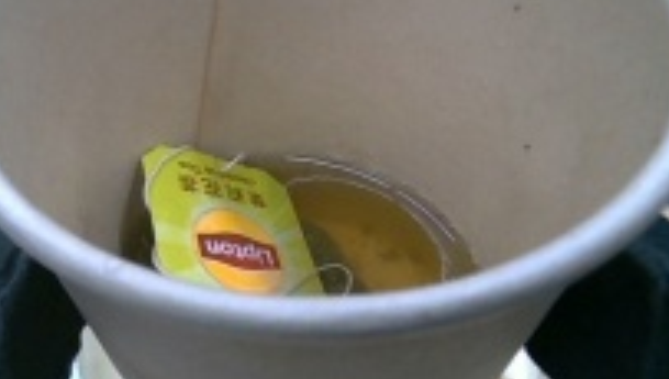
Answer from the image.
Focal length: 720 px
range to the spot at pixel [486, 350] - 0.065 m
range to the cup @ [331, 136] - 0.135 m
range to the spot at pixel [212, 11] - 0.107 m
